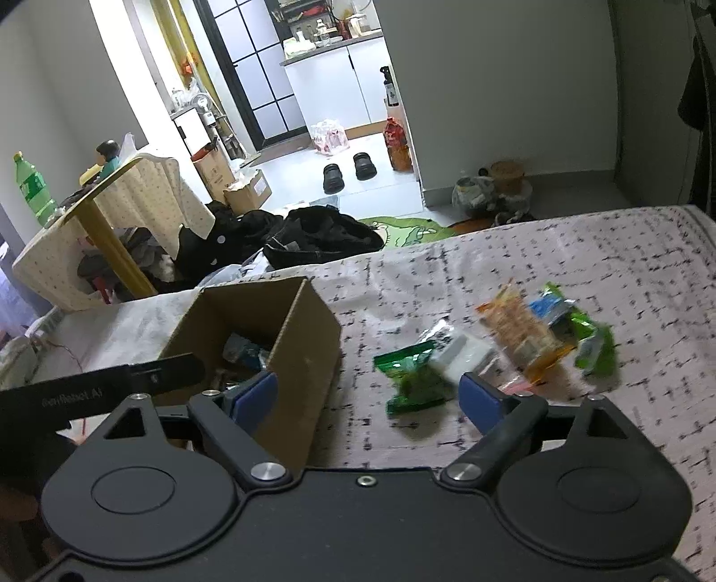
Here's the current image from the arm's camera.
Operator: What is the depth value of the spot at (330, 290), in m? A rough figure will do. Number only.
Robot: 0.4
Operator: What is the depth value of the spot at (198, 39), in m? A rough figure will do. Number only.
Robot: 2.1
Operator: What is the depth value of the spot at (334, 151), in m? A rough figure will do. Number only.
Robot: 2.2
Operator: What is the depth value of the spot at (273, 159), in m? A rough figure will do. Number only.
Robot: 2.6
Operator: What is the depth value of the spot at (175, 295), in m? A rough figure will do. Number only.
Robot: 0.6
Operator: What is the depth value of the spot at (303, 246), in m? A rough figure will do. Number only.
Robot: 1.1
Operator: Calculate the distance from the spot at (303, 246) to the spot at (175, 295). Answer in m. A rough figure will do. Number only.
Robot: 0.5
